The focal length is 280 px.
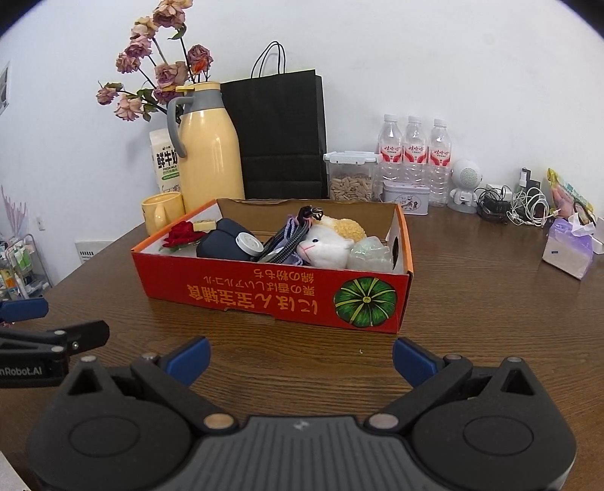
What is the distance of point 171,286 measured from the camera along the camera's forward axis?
0.316m

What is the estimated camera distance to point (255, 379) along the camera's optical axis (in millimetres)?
231

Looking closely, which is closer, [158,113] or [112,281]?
[112,281]

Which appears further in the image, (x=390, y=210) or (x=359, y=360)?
(x=390, y=210)

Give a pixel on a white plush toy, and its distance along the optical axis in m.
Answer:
(325, 247), 0.318 m

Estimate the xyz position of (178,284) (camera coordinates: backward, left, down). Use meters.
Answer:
(-0.311, 0.147, 0.014)

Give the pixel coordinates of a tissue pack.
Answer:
(568, 251)

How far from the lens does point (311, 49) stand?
552 mm

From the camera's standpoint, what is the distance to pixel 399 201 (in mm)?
583

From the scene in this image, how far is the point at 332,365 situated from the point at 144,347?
199 mm

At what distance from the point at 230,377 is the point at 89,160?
1.139 metres

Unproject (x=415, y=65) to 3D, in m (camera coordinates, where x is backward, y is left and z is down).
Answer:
(-0.519, -0.282, -0.520)

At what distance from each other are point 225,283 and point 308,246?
10.2cm

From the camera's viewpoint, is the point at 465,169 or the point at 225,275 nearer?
the point at 225,275

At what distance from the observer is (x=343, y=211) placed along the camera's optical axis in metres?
0.449

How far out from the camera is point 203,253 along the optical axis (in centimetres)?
31.8

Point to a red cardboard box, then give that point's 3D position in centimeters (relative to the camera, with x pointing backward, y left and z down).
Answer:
(272, 295), at (-28.0, 3.0, 2.2)

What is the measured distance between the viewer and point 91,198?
91.6 cm

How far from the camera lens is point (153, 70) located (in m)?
0.627

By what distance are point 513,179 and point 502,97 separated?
9.36 inches
